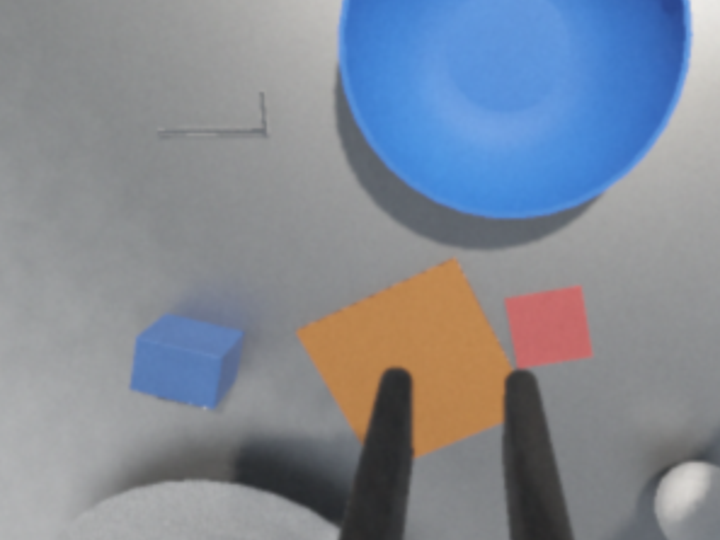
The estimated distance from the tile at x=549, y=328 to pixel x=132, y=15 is two hundred ninety-five millimetres.
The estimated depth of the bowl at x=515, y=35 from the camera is two hundred ninety-eight millimetres.
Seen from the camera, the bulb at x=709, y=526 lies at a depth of three hundred eighteen millimetres.
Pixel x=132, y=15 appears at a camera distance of three hundred thirty-eight millimetres.
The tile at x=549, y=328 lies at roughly three hundred forty-nine millimetres from the camera.
